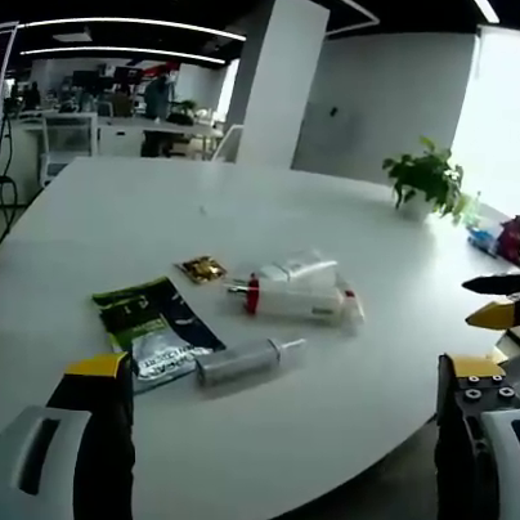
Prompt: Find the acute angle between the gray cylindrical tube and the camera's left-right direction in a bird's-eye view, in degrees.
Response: 28 deg

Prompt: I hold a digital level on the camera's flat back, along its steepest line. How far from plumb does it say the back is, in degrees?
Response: 30 deg

